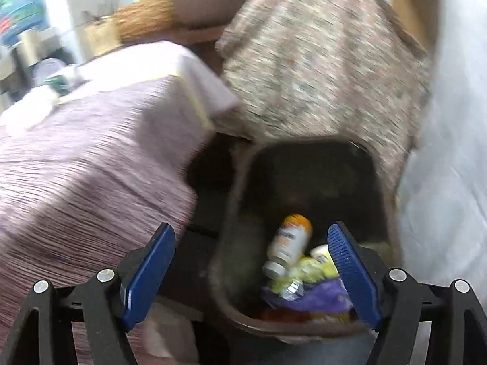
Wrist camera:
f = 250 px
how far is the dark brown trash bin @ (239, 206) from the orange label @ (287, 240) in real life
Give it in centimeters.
About 18.1 centimeters, straight-line.

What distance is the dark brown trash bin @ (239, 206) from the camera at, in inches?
Estimated at 13.0 inches.

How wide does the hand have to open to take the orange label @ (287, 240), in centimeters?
That'd be about 6.7 centimeters.

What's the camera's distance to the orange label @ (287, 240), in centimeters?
The orange label @ (287, 240) sits about 46.0 centimeters away.

